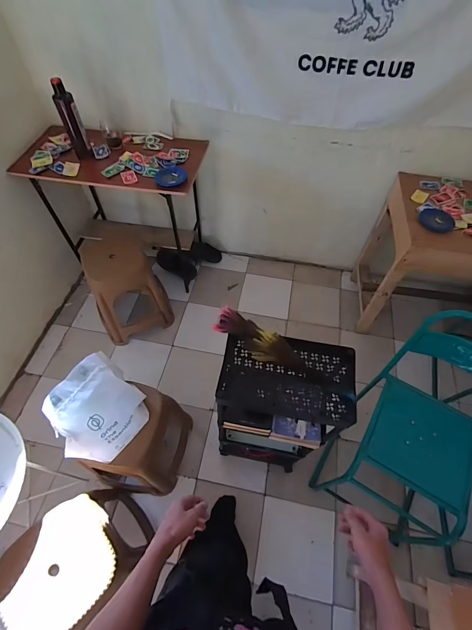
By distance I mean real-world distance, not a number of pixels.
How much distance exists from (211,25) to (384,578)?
5.277 feet

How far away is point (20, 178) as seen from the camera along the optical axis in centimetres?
140.3

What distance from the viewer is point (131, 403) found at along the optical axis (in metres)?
0.953

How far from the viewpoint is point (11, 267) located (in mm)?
1531

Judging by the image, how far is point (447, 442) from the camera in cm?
104.7

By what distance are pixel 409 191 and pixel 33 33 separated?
62.66 inches

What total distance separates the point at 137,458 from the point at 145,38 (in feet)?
4.986

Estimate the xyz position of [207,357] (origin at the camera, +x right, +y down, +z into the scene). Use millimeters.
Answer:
(-147, 224, 1630)

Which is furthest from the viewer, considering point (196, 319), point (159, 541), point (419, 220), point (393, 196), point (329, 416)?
point (196, 319)

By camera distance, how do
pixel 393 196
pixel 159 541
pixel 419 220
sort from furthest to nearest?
pixel 393 196
pixel 419 220
pixel 159 541

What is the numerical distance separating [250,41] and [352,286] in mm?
1280

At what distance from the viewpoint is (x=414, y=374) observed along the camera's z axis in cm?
155.8

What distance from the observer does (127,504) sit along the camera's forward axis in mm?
1232

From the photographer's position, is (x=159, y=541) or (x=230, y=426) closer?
(x=159, y=541)

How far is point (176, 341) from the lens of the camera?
168.2cm

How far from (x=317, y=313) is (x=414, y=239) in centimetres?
71.7

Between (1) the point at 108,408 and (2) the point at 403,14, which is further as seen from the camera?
(2) the point at 403,14

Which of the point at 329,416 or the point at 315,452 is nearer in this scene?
the point at 329,416

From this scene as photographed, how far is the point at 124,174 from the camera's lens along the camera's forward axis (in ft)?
4.330

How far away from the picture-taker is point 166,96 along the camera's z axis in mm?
1335

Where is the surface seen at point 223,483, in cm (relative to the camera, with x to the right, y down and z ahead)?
(-5.2, 72.3, 133.9)

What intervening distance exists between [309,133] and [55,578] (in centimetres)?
178.1

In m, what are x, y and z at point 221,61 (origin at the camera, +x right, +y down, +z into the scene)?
(-0.054, -0.971, 1.200)
